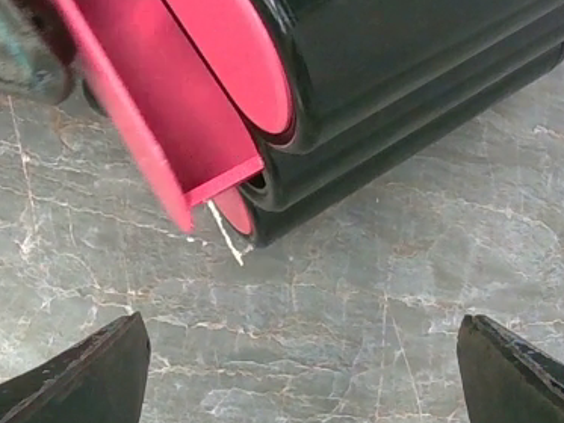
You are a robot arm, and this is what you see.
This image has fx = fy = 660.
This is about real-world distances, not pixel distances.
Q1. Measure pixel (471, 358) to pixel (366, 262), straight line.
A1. about 199 mm

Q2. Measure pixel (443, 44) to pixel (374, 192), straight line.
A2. about 164 mm

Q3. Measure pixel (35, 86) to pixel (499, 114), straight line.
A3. about 251 mm

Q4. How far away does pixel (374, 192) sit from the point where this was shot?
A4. about 345 mm

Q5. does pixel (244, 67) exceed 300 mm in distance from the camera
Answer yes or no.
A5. no

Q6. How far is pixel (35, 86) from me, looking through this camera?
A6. about 228 mm

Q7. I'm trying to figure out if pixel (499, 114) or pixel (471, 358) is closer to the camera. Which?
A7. pixel (471, 358)

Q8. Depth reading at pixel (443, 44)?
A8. about 185 mm

